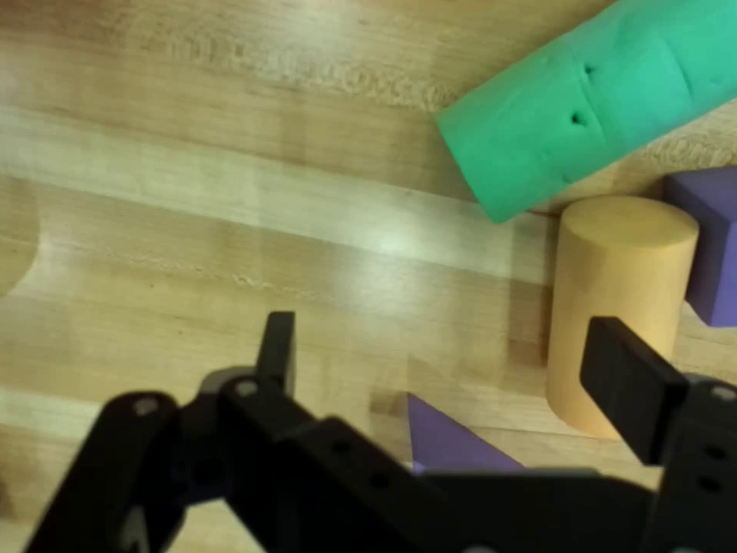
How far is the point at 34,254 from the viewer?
0.209 meters

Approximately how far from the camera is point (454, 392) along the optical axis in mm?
239

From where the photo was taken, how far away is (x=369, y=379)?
23.7 cm

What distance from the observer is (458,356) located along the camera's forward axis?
0.753 feet

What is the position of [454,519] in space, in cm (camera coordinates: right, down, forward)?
(1.1, 3.2, 7.4)

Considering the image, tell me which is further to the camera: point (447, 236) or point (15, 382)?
point (15, 382)

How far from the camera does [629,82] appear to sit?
0.139 meters

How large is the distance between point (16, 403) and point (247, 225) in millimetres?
148

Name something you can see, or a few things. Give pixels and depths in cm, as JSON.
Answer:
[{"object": "purple triangular block", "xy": [451, 442], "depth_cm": 23.3}, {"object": "tan cylinder", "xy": [614, 269], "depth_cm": 16.3}, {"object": "long green cylinder", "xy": [607, 100], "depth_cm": 14.2}]

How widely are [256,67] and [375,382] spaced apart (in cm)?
13.3

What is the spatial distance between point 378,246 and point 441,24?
7.6 centimetres

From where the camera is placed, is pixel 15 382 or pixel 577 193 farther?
pixel 15 382

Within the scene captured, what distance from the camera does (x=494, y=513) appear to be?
8.5cm

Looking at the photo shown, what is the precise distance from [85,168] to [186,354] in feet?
0.277

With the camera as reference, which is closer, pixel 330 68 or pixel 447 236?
pixel 330 68

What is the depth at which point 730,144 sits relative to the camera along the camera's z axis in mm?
184

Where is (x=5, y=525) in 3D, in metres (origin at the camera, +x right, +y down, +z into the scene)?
(-0.197, 0.135, 0.296)

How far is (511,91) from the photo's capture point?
0.491 ft
